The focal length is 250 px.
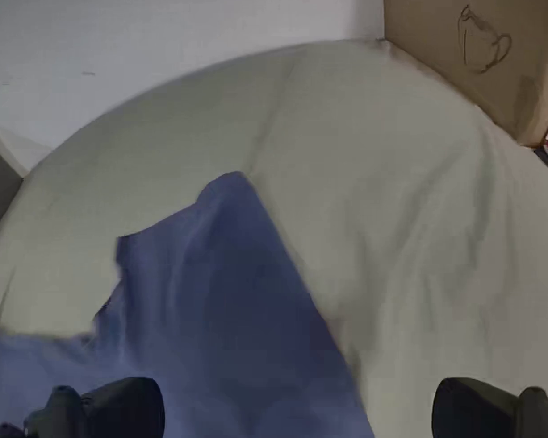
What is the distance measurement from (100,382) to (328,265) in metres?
0.258

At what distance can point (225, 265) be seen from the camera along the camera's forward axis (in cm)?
21.3

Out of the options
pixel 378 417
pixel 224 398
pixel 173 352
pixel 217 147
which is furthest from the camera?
pixel 217 147

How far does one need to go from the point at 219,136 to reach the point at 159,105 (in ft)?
1.047

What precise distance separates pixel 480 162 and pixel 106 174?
0.566 metres

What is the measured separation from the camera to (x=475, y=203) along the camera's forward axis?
0.199 metres

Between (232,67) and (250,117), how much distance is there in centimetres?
34.2

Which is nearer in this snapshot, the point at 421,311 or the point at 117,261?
the point at 421,311

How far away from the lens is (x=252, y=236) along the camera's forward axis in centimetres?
22.6

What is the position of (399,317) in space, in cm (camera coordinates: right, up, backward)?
(8.8, -6.8, -15.4)

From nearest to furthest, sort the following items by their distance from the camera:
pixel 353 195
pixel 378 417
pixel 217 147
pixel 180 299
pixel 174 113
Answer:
pixel 378 417 < pixel 180 299 < pixel 353 195 < pixel 217 147 < pixel 174 113

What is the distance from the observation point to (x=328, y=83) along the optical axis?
411 mm

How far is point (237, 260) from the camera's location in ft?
0.701

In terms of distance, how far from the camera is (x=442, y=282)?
162mm

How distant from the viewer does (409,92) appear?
35.5 centimetres

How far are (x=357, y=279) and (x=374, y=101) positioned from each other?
29.3 centimetres

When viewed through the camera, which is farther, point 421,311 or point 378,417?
point 421,311

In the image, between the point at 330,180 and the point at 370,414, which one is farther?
the point at 330,180

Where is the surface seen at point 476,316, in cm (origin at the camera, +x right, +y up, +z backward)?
(15.1, -6.6, -13.8)

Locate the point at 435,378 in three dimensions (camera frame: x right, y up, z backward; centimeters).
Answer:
(10.7, -10.2, -12.1)

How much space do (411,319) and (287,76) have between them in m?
0.476

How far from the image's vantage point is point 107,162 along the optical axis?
0.428 m

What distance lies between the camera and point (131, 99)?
700mm
